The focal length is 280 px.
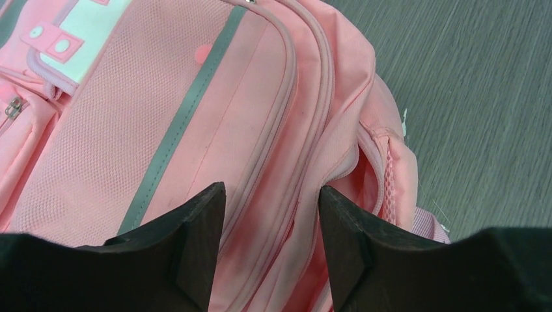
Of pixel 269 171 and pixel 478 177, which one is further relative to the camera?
pixel 478 177

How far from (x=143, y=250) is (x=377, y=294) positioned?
5.5 centimetres

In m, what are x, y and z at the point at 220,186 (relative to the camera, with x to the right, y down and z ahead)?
(-0.027, 0.015, 0.140)

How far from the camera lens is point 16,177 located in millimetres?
196

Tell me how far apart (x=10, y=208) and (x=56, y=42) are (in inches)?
5.25

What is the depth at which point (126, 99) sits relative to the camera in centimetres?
18.9

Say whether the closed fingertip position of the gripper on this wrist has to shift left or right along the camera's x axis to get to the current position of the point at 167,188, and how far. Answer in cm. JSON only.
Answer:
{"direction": "left", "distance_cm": 6.2}

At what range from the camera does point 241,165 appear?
163 mm

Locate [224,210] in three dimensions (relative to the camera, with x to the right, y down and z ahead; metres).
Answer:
(-0.027, 0.028, 0.147)

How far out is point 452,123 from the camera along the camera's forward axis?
22.7 cm

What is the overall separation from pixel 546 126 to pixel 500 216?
3.08 inches

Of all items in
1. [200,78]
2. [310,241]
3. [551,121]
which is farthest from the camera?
[551,121]

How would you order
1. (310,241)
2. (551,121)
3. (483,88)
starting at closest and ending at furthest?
(310,241)
(551,121)
(483,88)

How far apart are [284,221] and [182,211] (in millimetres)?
61

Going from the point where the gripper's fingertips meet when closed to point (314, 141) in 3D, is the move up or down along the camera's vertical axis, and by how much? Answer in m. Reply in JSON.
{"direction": "up", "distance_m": 0.027}

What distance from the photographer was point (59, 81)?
0.212 metres

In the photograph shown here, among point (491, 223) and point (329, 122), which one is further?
point (491, 223)

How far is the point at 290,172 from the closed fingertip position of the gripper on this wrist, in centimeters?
1.5

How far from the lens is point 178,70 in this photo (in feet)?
0.625

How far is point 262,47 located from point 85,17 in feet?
0.525

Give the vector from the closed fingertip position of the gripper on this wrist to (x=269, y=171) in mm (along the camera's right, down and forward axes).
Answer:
(-1, -10, 12)

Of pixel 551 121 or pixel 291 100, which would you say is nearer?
pixel 291 100

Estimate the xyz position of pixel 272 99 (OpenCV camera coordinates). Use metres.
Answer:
(-0.002, -0.034, 0.170)

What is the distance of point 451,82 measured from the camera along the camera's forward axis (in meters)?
0.239

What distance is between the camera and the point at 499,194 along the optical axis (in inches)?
7.82

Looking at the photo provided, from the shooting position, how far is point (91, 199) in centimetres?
17.9

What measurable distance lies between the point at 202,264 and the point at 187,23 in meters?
0.164
